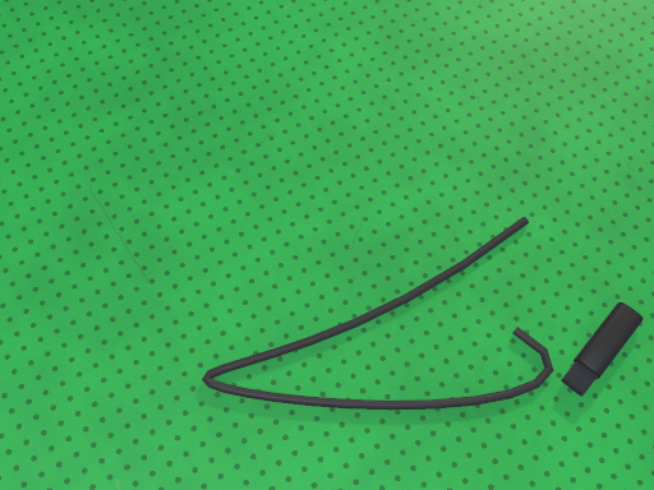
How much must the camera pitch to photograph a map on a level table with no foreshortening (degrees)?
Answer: 26 degrees.
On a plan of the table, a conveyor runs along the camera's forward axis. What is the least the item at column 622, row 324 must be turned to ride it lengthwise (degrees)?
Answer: 37 degrees.
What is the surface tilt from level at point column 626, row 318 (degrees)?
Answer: 1 degree.
